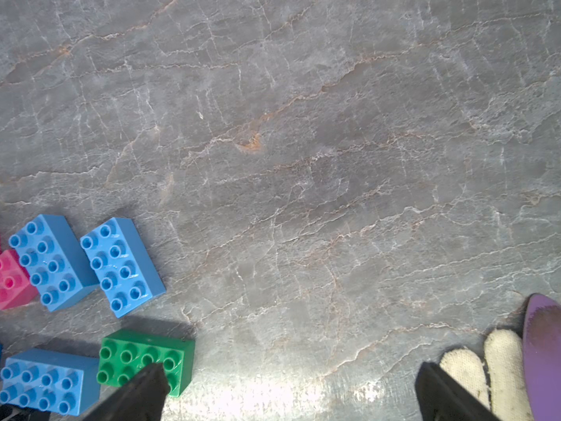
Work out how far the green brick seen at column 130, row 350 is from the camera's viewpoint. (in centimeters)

I'd say 19.2 centimeters.

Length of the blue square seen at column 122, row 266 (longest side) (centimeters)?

6.3 centimeters.

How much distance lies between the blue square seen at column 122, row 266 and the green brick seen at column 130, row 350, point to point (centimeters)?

roughly 5.7 centimeters

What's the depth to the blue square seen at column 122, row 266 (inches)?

It's roughly 7.6 inches from the lens.

